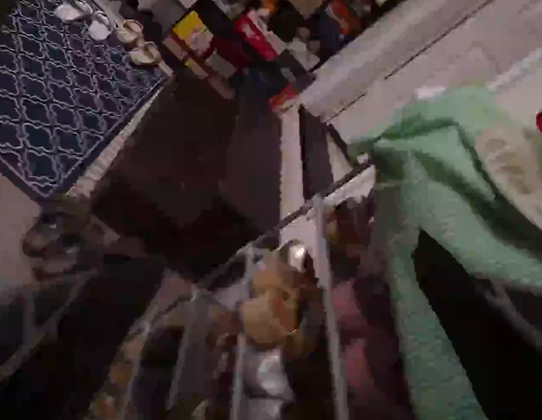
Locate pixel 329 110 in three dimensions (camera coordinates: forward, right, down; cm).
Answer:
(195.5, 28.2, -47.9)

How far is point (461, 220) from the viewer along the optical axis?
362 mm

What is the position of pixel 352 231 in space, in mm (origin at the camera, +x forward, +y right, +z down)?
(648, 127, 36)

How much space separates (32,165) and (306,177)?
0.89 metres

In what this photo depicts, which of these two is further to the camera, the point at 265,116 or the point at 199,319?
the point at 265,116

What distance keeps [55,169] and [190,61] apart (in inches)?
47.39

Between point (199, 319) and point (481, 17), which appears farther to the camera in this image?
point (481, 17)

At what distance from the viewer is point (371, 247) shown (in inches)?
24.18

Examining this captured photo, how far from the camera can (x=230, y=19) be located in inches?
79.99

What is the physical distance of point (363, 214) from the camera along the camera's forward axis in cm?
65.3

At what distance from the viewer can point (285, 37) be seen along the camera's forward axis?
208.1 cm

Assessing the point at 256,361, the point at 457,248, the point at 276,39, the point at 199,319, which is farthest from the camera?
the point at 276,39

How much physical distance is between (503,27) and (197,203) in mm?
1496

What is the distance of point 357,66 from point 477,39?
549mm

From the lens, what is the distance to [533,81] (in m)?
0.96

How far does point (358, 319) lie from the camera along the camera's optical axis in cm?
52.8

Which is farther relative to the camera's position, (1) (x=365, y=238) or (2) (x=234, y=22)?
(2) (x=234, y=22)

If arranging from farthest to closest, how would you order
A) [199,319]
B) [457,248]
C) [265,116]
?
[265,116], [199,319], [457,248]

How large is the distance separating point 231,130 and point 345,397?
1225 mm

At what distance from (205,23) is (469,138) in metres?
1.95

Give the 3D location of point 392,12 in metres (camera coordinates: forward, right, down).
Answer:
(1.965, 0.627, -1.011)

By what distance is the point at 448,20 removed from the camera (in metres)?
1.68

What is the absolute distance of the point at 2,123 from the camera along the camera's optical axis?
114.7 cm
